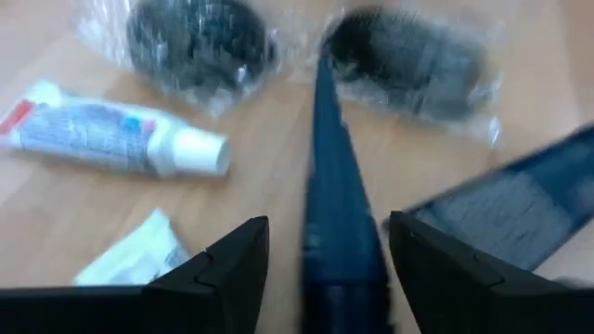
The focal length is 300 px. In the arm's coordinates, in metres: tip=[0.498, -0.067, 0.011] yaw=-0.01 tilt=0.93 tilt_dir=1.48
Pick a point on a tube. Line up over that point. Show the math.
Tube: pixel (118, 135)
Going straight down, the gripper lands at: (327, 223)
Error right in the image: about -0.078 m
Error up in the image: about 0.027 m
Image right, in the arm's axes = (cos(yaw), sin(yaw)) = (cos(-0.01), sin(-0.01)) = (1.000, -0.010)
Image up, in the arm's axes = (-sin(yaw), cos(yaw)) = (0.010, 1.000)
Move = error right * image right + error up * image up = -0.078 * (1.000, -0.010) + 0.027 * (0.010, 1.000) = (-0.078, 0.028) m
Target = tip + move = (0.498, -0.067) + (-0.078, 0.028) = (0.420, -0.039) m
Length of the move = sqrt((-0.078)^2 + 0.028^2) = 0.083 m
Lined up already (within 0.02 m)? 0.083 >= 0.02, so no
